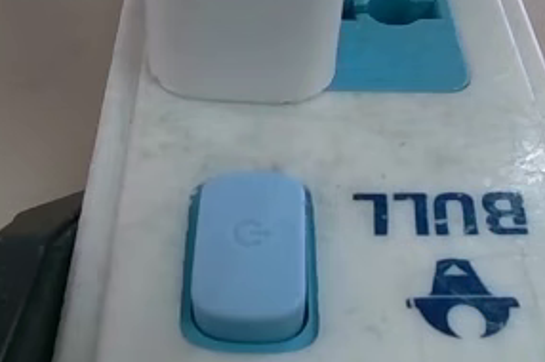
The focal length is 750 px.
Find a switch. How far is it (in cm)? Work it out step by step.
Location: (252, 221)
Endpoints: (193, 257), (309, 257)
Span in the image = 309 - 193 = 116 px
Physical span ~ 1.1 cm
Distance from the camera = focal length * physical span / span in the image = 750 * 1.1 / 116 = 7.1 cm
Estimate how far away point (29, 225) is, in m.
0.086
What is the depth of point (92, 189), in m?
0.085
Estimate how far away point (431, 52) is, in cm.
9.6
